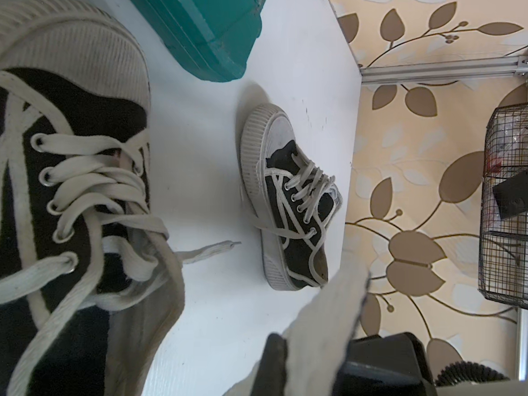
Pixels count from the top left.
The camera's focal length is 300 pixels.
The left/right displacement of the shoe at (294, 197) relative to the tool tip is 0.4 centimetres right.
The axial distance from the jaws to the shoe at (294, 197) is 24.2 centimetres.
